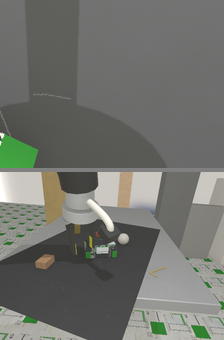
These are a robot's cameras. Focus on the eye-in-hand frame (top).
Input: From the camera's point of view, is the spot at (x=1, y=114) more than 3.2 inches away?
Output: yep
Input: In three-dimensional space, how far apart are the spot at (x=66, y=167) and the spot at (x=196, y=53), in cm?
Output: ~7 centimetres
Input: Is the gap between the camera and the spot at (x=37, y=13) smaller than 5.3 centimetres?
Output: nope
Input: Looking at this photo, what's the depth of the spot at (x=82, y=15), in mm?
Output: ~131 millimetres
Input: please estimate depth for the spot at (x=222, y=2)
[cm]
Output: ~13 centimetres
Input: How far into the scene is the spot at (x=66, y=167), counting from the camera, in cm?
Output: ~17 centimetres
